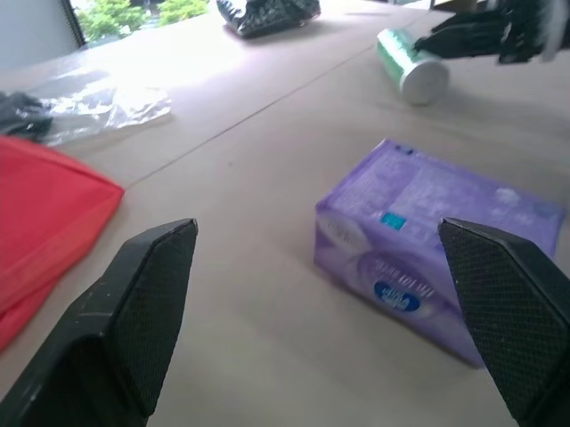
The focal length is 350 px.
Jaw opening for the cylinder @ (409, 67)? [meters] about 0.049 m
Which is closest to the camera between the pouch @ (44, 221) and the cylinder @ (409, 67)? the pouch
